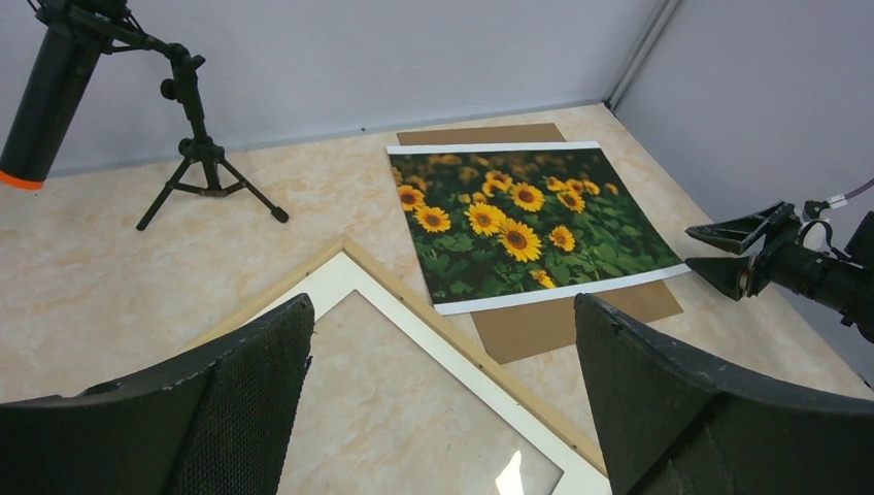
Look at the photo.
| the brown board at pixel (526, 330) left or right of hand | right |
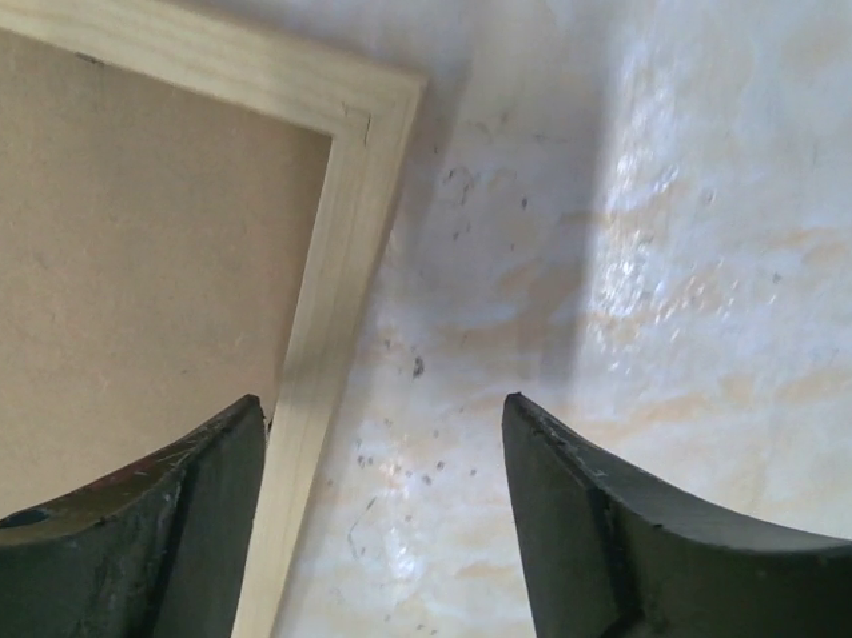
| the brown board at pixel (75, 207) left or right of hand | left |
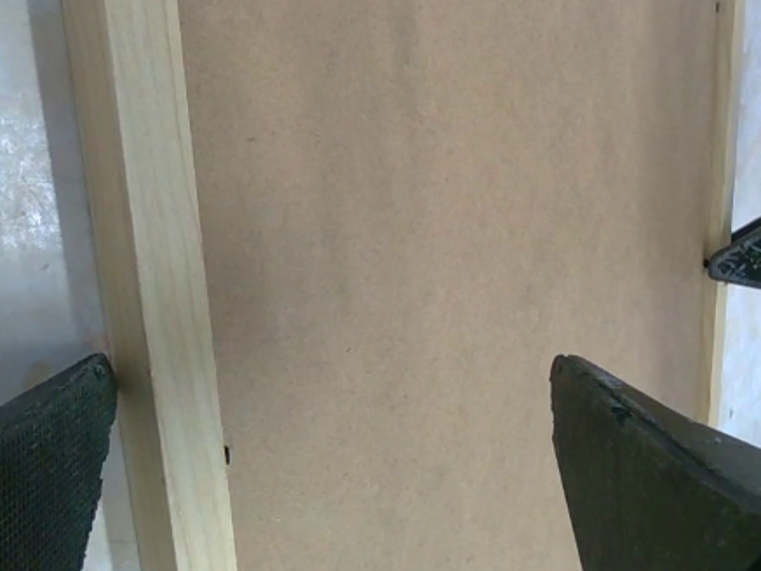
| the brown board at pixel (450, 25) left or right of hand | right |
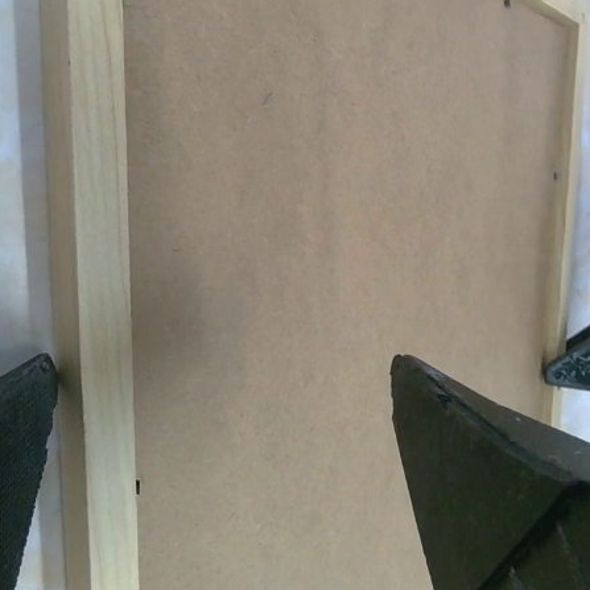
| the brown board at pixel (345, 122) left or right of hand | right |
